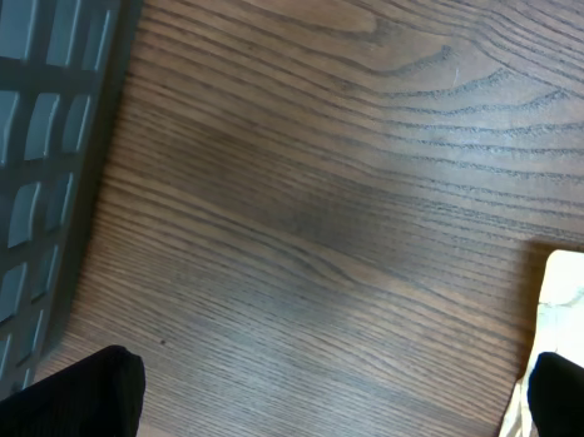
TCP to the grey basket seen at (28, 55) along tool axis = 2.8 inches
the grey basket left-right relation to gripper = Left
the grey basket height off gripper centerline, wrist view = 2.5 inches up
